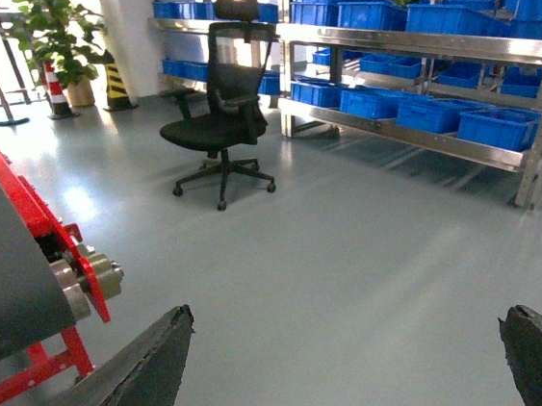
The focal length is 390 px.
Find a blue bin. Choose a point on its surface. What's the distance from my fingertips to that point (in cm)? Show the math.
Where the fingertips would meet: pixel (343, 316), depth ≈ 10.1 cm
Blue bin: pixel (505, 129), depth ≈ 208.2 cm
Ahead = object depth − fingertip depth = 208.2 − 10.1 = 198.1 cm
Right of the fingertips ≈ 105.7 cm
Down from the fingertips ≈ -56.6 cm
Straight-line distance = √(ahead² + right² + down²) = √(198.1² + 105.7² + (-56.6)²) = 231.6 cm
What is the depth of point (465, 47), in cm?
202.9
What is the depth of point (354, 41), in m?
2.474
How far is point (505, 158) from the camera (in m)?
2.114
